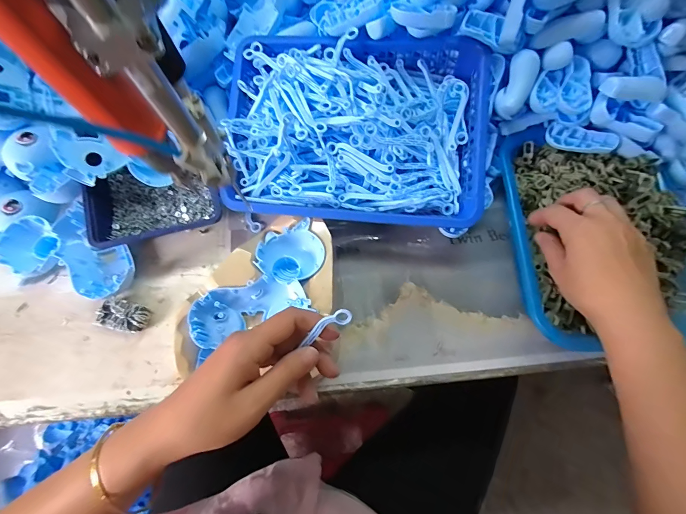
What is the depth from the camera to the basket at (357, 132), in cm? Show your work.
Edge pixels: (221, 124), (489, 124)
Physical size across the view ≈ 31.5 cm
Apparent size = 489 - 221 = 268 px
Focal length ≈ 320 px
Distance from the camera = focal length · physical size / apparent size = 320 · 31.5 / 268 = 37.6 cm
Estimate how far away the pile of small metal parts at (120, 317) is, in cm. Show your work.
Edge pixels: (99, 307), (150, 321)
Physical size across the view ≈ 6.0 cm
Apparent size = √((150 - 99)² + (321 - 307)²) = 53 px
Distance from the camera = focal length · physical size / apparent size = 320 · 6.0 / 53 = 36.2 cm
